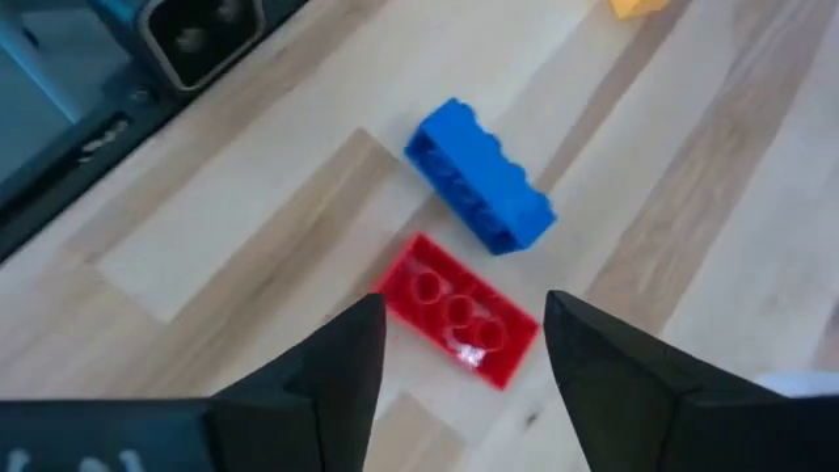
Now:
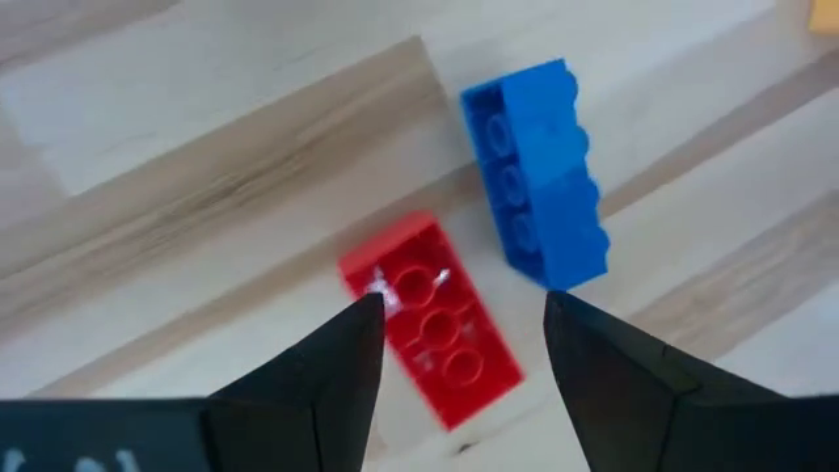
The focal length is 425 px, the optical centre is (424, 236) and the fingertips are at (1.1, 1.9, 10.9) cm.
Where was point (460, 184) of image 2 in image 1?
[432, 213]
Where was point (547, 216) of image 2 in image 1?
[500, 203]
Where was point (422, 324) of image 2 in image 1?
[445, 310]
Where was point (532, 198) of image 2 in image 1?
[484, 195]
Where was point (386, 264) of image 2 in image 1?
[399, 275]
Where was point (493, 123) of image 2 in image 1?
[433, 157]
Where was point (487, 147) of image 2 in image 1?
[435, 175]
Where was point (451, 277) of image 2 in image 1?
[452, 270]
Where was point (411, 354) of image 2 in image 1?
[444, 336]
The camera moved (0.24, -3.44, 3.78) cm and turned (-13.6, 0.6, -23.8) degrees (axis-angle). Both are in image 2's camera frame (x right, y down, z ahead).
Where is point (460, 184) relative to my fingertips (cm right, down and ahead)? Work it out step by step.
Match in image 1: (432, 213)
Lens distortion: small
Corrected for the turn = (432, 213) rotated by (13.6, -0.6, 23.8) degrees = (458, 116)
Parallax in y = 116 − 184 = -68 px
Pixels from centre = 116 − 236 = -120 px
Depth = (focal length × move down − pixels from centre × move ahead) ÷ parallax = (425 × (-3.44) − (-120) × 3.78) ÷ (-68) = (-1462 − (-453.6)) ÷ (-68) = -1008.4 ÷ (-68) = 14.8 cm
Right of the camera = (x − centre x) × depth ÷ focal length = (460 − 424) × 14.8 ÷ 425 = 1.3 cm
Down from the camera = (y − centre y) × depth ÷ focal length = (184 − 236) × 14.8 ÷ 425 = -1.8 cm
Offset = (right, down, depth) − fingertips = (1.3, -1.8, 14.8) − (1.1, 1.9, 10.9) = (0.2, -3.7, 3.9) cm
Between the fingers? no
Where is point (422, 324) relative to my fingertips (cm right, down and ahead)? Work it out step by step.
Match in image 1: (445, 310)
Lens distortion: small
Corrected for the turn = (445, 310) rotated by (13.6, -0.6, 23.8) degrees = (430, 212)
Parallax in y = 212 − 324 = -112 px
Pixels from centre = 212 − 236 = -24 px
Depth = (focal length × move down − pixels from centre × move ahead) ÷ parallax = (425 × (-3.44) − (-24) × 3.78) ÷ (-112) = (-1462 − (-90.72)) ÷ (-112) = -1371.28 ÷ (-112) = 12.2 cm
Right of the camera = (x − centre x) × depth ÷ focal length = (422 − 424) × 12.2 ÷ 425 = -0.1 cm
Down from the camera = (y − centre y) × depth ÷ focal length = (324 − 236) × 12.2 ÷ 425 = 2.5 cm
Offset = (right, down, depth) − fingertips = (-0.1, 2.5, 12.2) − (1.1, 1.9, 10.9) = (-1.2, 0.6, 1.3) cm
Between the fingers? maybe
